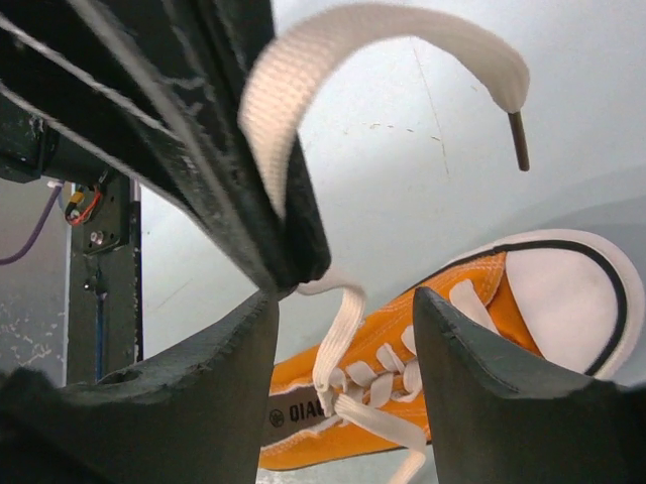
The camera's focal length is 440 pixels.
[request] Find the depth of the point at (252, 96). (in millimetres)
[reply] 64
[request] How much further away from here is the point at (606, 267) than the point at (194, 83), in millimetres?
[reply] 111
[request] What's the z-distance of the point at (141, 45) from the camera, in millimetres?
[reply] 60
[request] What's the depth to the point at (285, 267), in millimetres?
[reply] 83
[request] How far is the point at (620, 97) from me, looking through this camera, in millimetres?
[reply] 217
[request] What distance is the point at (89, 216) from the camera at, in millimetres?
[reply] 475
